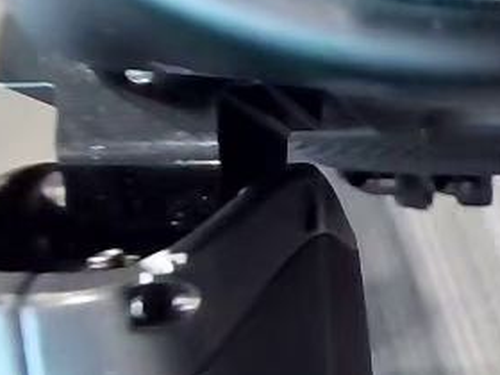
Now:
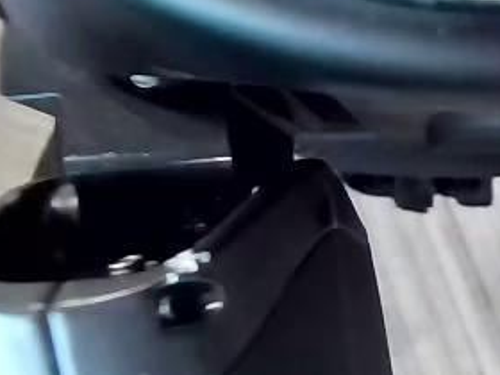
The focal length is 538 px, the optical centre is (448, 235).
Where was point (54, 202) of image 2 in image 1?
on the gripper
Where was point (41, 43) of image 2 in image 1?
on the gripper
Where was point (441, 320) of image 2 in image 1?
out of view
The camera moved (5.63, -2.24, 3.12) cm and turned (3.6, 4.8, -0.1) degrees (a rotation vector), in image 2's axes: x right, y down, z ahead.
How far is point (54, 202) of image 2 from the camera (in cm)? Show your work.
In image 1: it moves with the camera, so can't triangulate
Depth by eye: about 5.8 cm
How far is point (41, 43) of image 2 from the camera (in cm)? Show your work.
In image 1: it moves with the camera, so can't triangulate
Depth by eye: about 5.8 cm
